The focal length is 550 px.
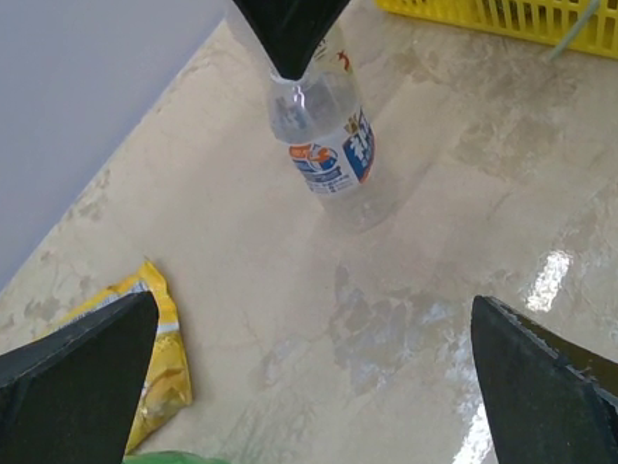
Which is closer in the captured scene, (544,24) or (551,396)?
(551,396)

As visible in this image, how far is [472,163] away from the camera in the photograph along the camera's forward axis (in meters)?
0.50

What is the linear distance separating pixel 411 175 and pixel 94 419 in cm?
43.3

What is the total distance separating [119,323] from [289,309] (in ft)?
1.20

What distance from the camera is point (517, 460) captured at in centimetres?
10.9

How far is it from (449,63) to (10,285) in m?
0.55

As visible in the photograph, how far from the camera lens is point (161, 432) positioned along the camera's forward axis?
1.566 ft

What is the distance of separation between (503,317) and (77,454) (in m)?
0.09

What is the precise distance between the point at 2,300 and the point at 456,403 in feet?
1.68

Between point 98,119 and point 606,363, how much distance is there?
67.6 centimetres

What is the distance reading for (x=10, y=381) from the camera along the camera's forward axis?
90mm

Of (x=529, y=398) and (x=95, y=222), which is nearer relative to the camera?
(x=529, y=398)

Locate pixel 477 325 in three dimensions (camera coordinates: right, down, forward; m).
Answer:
(0.044, 0.024, 0.140)

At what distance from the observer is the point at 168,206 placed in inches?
24.09

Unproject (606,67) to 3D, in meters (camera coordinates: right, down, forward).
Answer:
(0.281, -0.155, 0.495)

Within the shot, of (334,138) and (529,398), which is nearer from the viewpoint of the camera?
(529,398)

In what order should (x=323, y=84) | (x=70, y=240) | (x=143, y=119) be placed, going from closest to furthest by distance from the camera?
(x=323, y=84) → (x=70, y=240) → (x=143, y=119)

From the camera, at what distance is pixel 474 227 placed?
46.4 cm

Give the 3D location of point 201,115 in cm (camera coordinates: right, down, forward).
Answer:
(-13.1, -14.2, 67.1)

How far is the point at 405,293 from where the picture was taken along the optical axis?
45.8cm

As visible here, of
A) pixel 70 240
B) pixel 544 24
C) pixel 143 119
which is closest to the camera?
pixel 544 24

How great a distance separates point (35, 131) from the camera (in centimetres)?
62.1

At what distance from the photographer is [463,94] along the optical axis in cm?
54.1
